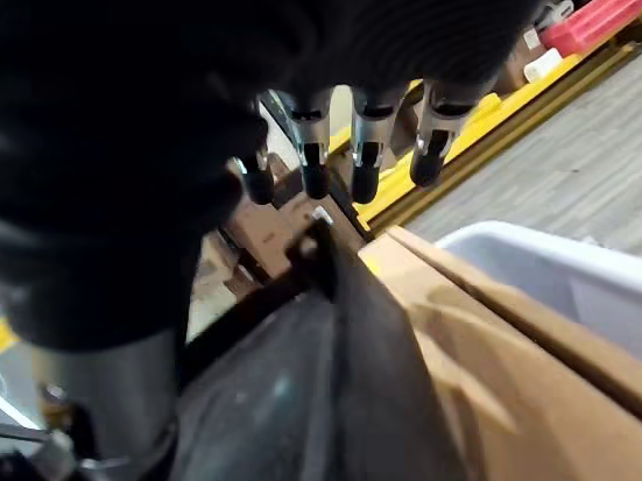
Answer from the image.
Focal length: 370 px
Depth to the spot at pixel (39, 373), please.
9.2 cm

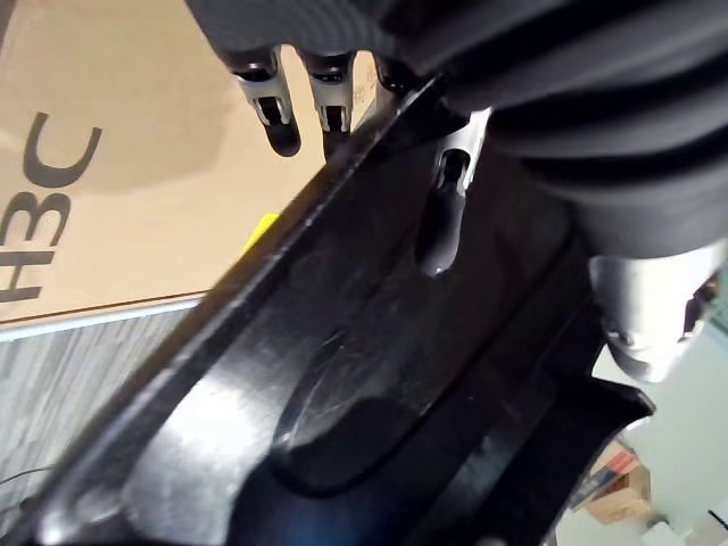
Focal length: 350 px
Depth to the spot at pixel (234, 44), please.
7.6 cm

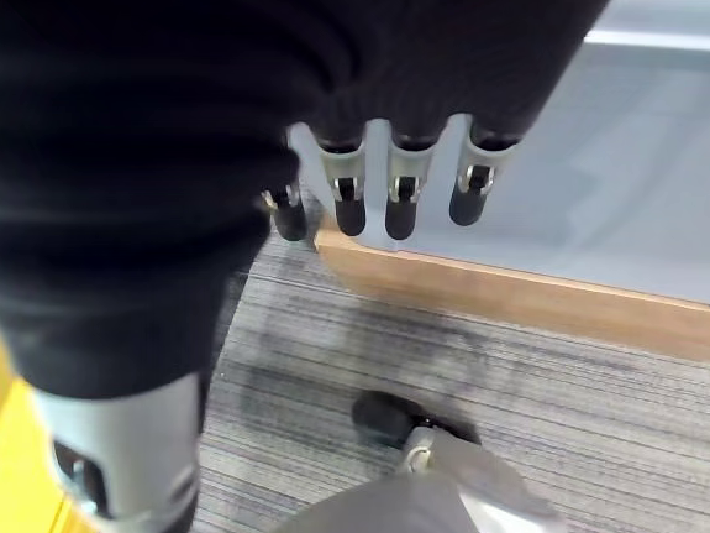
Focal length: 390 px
Depth to the spot at pixel (650, 350), please.
59.6 cm

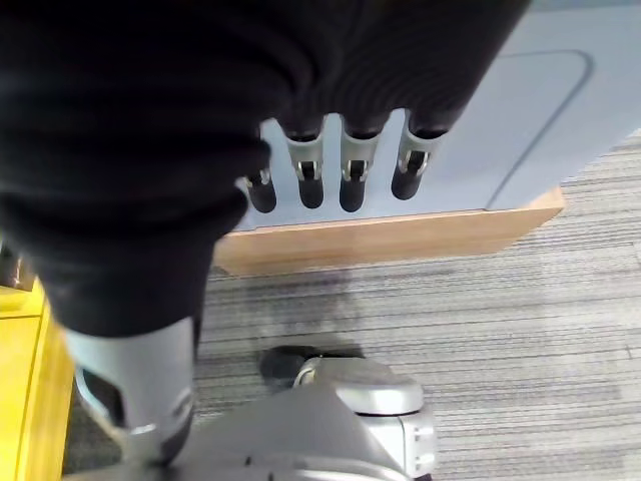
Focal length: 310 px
Depth to the spot at pixel (447, 117), please.
9.7 cm

